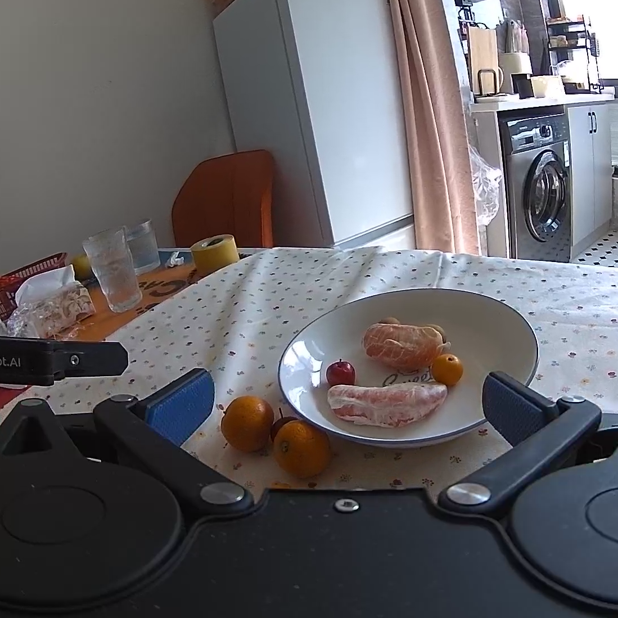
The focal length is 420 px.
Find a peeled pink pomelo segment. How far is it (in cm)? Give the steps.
Position in the image: (401, 404)
Opposite edges: (330, 407), (442, 403)
Span in the image = √((442 − 330)² + (407 − 403)²) = 112 px
Actual span ≈ 8.2 cm
Depth = focal length × actual span / span in the image = 420 × 8.2 / 112 = 30.7 cm
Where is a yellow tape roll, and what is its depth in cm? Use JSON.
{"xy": [216, 252], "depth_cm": 68.1}
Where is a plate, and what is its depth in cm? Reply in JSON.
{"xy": [488, 335], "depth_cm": 34.6}
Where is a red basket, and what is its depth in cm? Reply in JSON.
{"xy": [1, 300], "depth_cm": 61.8}
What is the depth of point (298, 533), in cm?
4.9
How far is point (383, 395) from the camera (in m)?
0.294
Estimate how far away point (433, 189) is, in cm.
133.1
